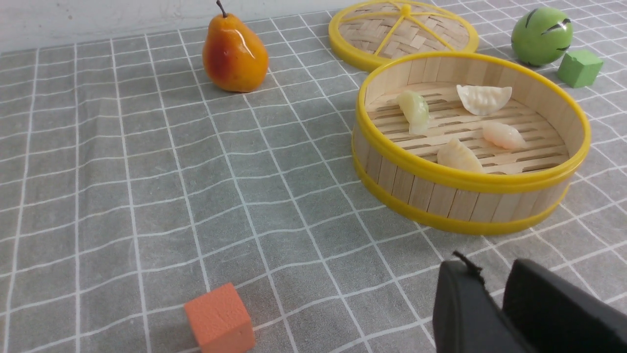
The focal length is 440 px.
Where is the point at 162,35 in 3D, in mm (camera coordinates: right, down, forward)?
(-229, -218, 663)

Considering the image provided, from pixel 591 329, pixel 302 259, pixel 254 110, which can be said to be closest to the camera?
pixel 591 329

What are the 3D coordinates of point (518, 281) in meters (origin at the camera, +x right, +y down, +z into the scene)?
(0.047, 0.023, 0.104)

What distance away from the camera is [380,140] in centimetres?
39.1

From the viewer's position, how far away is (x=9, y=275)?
0.353 metres

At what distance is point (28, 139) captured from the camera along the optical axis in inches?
18.92

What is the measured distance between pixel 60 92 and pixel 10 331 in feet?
1.083

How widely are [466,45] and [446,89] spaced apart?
0.132 metres

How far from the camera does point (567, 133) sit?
0.438 metres

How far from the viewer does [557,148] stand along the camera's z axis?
43.7 cm

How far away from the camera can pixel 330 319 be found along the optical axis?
12.97 inches

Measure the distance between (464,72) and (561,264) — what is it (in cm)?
24.0

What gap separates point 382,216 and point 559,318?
319mm

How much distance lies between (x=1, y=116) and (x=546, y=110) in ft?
1.987

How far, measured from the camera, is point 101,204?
1.339 feet

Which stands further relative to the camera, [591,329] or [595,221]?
[595,221]

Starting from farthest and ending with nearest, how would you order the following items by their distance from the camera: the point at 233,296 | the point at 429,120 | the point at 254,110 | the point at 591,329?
the point at 254,110 → the point at 429,120 → the point at 233,296 → the point at 591,329

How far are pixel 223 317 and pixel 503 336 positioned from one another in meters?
0.238

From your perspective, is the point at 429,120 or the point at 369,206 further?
the point at 429,120

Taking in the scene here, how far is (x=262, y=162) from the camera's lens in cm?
46.1

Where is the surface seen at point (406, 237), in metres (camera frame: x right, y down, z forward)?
(0.080, 0.049, 0.391)

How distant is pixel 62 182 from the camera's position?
43.2 cm
